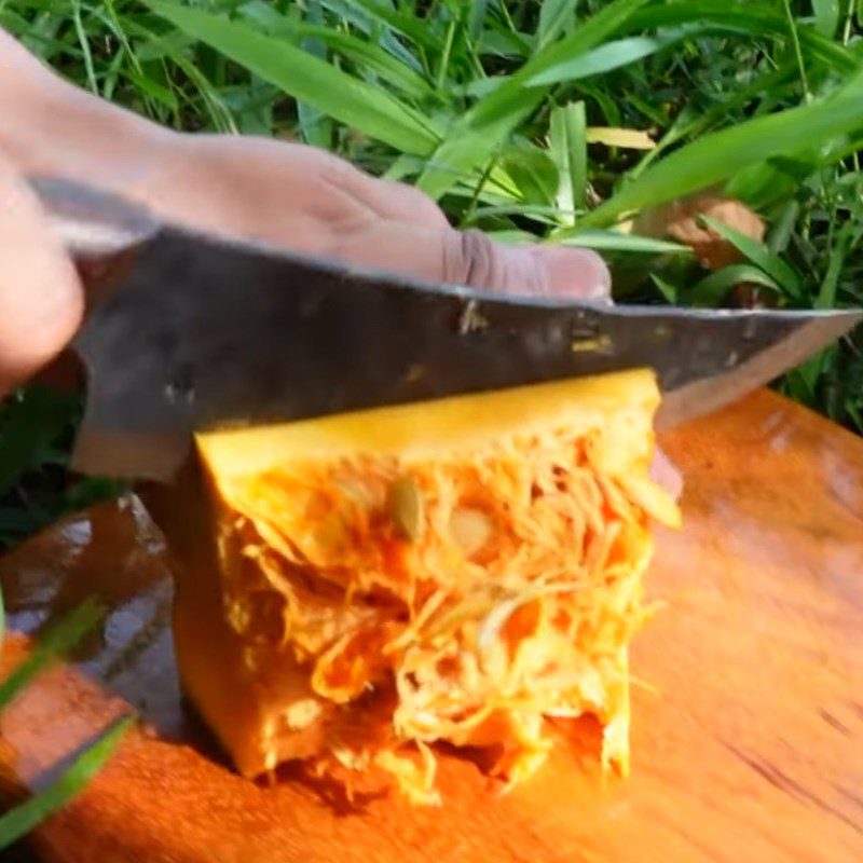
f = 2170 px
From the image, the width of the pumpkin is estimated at 12.3 cm.
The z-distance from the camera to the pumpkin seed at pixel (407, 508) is 50.3 cm.
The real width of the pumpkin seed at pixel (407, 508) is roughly 0.8 cm.
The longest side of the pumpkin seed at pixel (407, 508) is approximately 1.5 cm.
